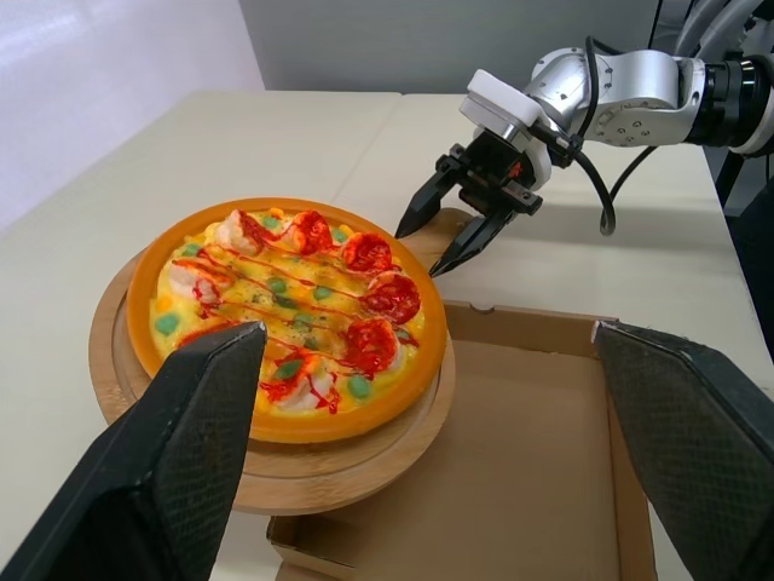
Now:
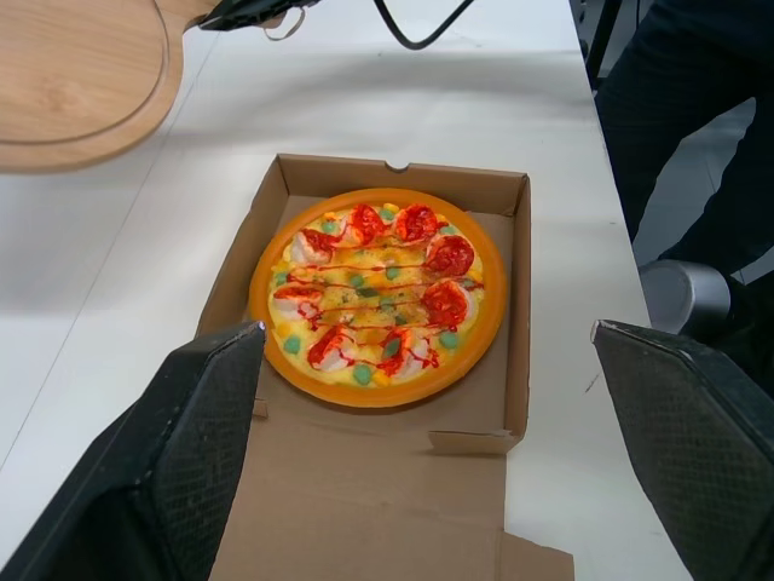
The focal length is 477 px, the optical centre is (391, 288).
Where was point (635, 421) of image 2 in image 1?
on the gripper
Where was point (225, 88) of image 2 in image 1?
[364, 207]
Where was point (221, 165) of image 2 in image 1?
hidden
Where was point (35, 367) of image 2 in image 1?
hidden
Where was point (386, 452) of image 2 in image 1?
out of view
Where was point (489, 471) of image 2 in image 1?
out of view
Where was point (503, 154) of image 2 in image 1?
[636, 298]
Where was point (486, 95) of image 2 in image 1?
[618, 236]
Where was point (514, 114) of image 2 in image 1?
[647, 258]
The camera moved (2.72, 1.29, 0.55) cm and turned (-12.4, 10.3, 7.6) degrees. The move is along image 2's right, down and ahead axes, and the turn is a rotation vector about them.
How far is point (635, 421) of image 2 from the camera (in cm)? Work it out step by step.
Match in image 1: it moves with the camera, so can't triangulate
Depth ≈ 8.6 cm
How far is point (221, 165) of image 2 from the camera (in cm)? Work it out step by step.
Match in image 1: hidden, so can't triangulate
Depth ≈ 41.9 cm
